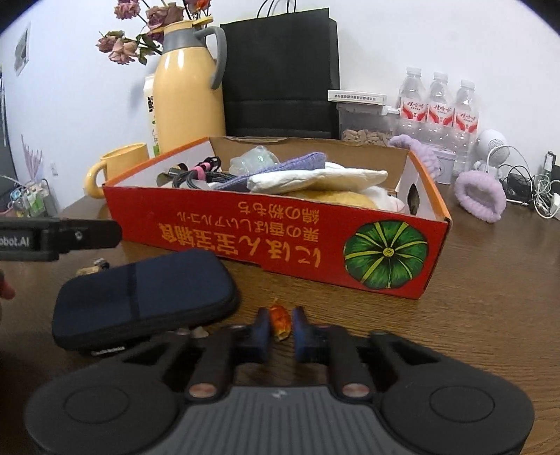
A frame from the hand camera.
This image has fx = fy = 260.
Query: What depth would a depth sensor at the camera report for point (x=103, y=308)?
Result: It's roughly 5.5 inches from the lens.
Query: please estimate depth for point (x=496, y=222)
Result: About 11.6 inches.
Query: Can you tell me which is farther away, point (x=478, y=190) or point (x=445, y=154)?
Result: Point (x=445, y=154) is deeper.
Query: Next: depth of point (x=414, y=148) minus depth of point (x=114, y=315).
Result: Estimated 8.1 inches.
